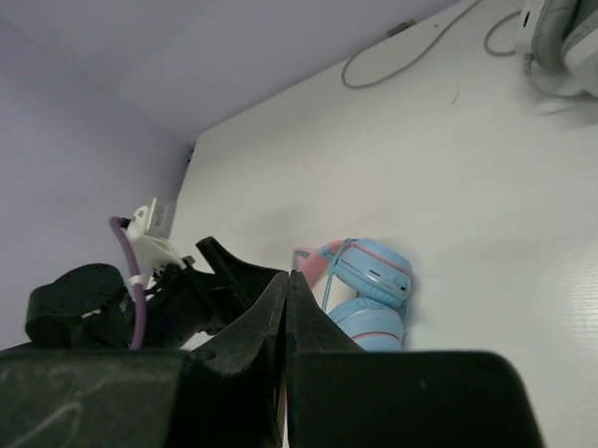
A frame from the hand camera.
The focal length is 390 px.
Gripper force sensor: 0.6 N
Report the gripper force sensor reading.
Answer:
The gripper force sensor reads 0.6 N.
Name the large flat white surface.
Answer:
It is a table top.
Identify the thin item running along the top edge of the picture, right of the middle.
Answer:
It is a grey cable.
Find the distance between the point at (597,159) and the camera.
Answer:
355 millimeters
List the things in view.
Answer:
white table, blue and pink rounded object, grey cable, grey rounded object, black object with purple tube, black gripper
